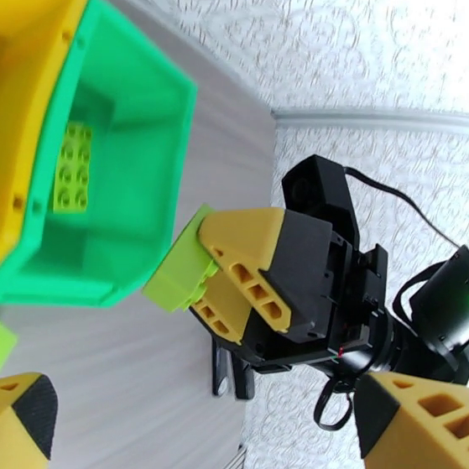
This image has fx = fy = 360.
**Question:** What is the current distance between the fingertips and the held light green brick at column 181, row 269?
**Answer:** 8.1cm

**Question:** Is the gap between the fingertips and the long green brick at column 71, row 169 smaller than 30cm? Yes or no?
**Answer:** Yes

